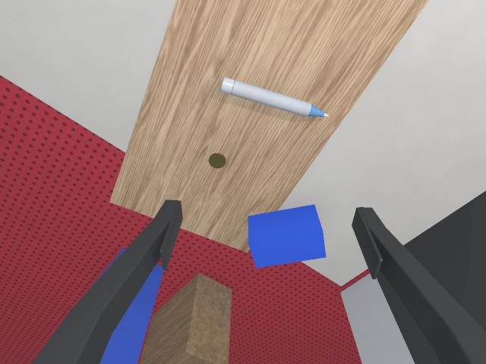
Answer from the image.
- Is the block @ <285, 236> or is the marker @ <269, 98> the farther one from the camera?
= block
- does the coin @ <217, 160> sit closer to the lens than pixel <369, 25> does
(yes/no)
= No
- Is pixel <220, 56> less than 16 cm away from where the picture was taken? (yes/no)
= No
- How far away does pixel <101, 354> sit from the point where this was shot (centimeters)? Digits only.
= 11.5
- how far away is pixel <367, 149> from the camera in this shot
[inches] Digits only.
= 15.8
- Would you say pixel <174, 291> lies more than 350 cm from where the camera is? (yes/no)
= No
